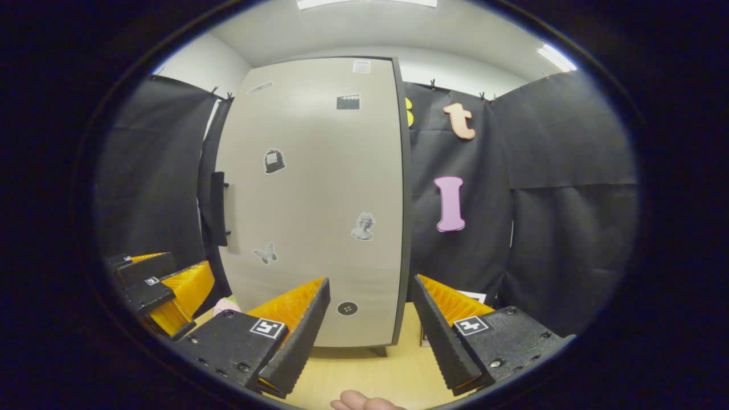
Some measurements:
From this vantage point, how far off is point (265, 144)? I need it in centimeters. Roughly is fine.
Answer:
Roughly 28 cm from the viewpoint.
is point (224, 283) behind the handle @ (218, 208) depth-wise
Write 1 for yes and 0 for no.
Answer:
1
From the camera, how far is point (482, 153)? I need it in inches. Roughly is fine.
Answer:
Around 34 in.
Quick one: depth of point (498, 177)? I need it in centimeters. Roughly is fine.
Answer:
85 cm.
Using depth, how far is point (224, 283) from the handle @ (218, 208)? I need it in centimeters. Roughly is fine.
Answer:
They're about 107 cm apart.
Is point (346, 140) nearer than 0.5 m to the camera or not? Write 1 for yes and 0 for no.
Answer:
1
